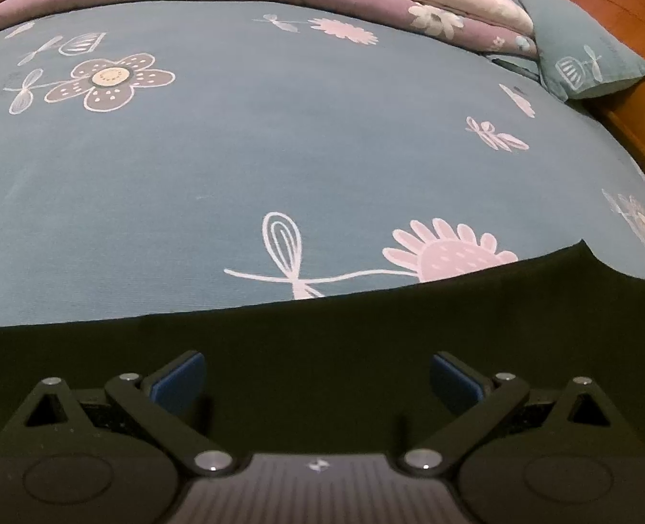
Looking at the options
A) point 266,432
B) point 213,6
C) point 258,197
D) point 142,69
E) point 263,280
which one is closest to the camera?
point 266,432

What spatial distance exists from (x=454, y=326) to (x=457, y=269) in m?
0.066

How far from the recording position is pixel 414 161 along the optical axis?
0.362 m

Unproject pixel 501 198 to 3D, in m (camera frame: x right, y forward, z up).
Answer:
(0.203, 0.365, 0.074)

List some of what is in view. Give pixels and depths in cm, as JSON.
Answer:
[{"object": "matching pillow", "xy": [581, 48], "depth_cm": 69.4}, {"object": "blue-grey sheet", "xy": [273, 139], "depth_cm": 32.7}]

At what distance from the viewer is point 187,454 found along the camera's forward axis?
6.1cm

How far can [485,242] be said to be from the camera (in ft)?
1.021

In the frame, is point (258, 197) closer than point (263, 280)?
No

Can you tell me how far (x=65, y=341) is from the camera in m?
0.161

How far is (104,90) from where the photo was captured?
0.334 meters

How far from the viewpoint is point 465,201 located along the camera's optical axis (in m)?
0.342

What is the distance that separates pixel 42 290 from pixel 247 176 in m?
0.183

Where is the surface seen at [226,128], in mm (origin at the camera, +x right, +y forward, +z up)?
(-93, 323, 131)

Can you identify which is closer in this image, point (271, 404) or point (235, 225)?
point (271, 404)

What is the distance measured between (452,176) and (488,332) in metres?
0.194

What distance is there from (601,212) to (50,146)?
2.404ft

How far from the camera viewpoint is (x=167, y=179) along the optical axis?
0.265m

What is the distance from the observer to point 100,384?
6.07 inches
